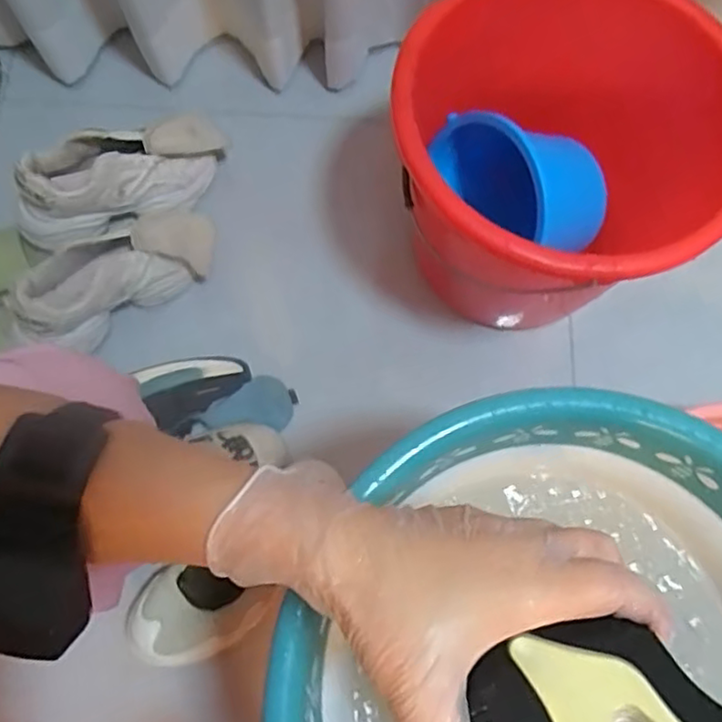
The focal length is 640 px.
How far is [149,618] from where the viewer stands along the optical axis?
0.678 m

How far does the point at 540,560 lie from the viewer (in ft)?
0.842

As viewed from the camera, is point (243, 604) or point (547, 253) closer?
point (547, 253)

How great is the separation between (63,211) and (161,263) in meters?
0.134

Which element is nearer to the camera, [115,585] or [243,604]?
[115,585]

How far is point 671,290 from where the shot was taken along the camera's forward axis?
3.021ft

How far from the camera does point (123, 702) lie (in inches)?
28.16

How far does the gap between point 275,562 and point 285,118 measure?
0.777 metres

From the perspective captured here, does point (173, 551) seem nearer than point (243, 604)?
Yes

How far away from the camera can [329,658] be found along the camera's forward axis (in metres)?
0.446

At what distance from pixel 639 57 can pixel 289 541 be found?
646 mm

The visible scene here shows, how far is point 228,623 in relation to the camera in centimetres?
69.2

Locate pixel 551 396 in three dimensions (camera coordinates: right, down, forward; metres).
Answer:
(0.124, 0.023, 0.416)

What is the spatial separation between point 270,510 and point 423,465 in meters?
0.172

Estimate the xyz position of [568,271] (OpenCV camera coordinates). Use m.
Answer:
(0.175, -0.076, 0.533)

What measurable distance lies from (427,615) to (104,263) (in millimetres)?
593

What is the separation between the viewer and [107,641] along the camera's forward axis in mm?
720

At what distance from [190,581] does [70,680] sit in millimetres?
182

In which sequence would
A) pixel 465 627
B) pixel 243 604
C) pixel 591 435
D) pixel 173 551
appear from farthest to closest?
pixel 243 604 > pixel 591 435 > pixel 173 551 > pixel 465 627

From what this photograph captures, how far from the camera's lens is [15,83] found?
2.775 ft

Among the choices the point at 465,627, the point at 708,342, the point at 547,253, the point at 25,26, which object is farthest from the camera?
the point at 708,342

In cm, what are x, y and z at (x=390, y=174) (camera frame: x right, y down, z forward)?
(4.7, -29.2, 98.7)

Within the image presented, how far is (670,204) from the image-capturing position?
0.723 metres
